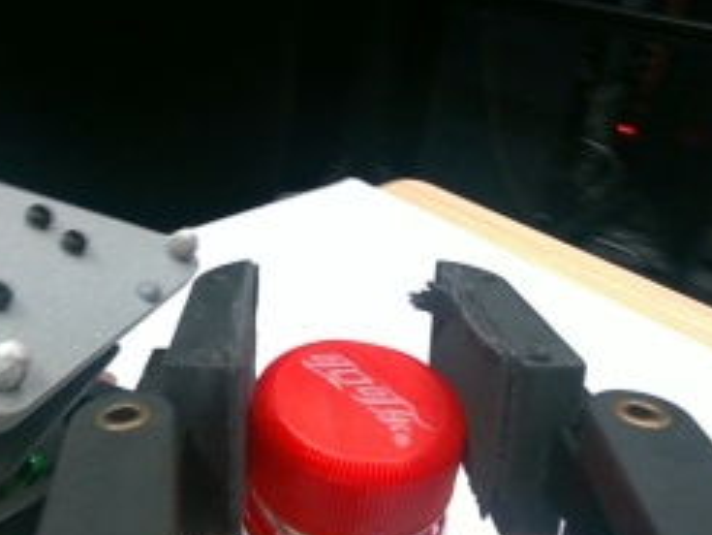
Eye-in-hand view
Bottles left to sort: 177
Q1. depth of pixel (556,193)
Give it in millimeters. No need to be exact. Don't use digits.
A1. two thousand eleven millimetres

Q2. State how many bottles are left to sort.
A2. There are 177 bottles left to sort.

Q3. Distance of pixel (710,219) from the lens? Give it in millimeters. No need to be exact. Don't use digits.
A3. one thousand seven hundred forty-four millimetres

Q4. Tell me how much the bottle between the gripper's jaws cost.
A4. Can't tell from the photo.

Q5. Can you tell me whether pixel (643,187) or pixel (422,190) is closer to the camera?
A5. pixel (422,190)

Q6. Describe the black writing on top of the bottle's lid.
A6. The writing on top of the lid is white or silvery, not black.

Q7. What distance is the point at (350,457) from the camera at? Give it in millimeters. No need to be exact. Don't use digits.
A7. seventy-eight millimetres

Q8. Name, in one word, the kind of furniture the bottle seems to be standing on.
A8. Table

